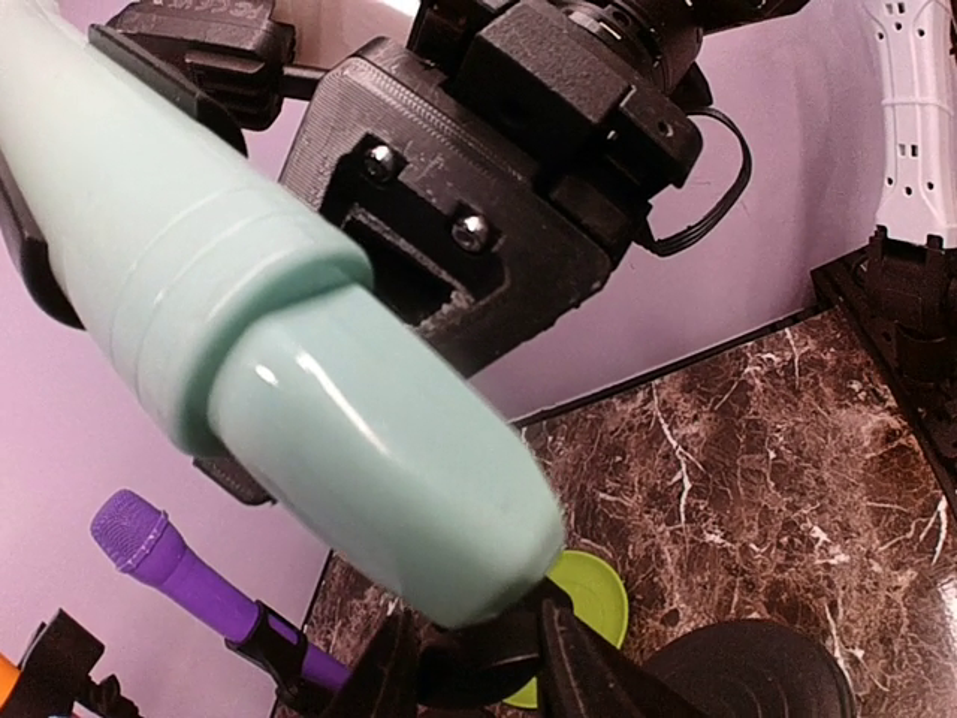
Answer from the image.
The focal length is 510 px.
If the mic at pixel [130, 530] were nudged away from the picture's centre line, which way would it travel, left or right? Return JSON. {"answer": "left"}
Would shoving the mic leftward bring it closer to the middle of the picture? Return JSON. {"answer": "no"}
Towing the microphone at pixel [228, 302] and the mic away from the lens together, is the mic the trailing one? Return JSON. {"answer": "no"}
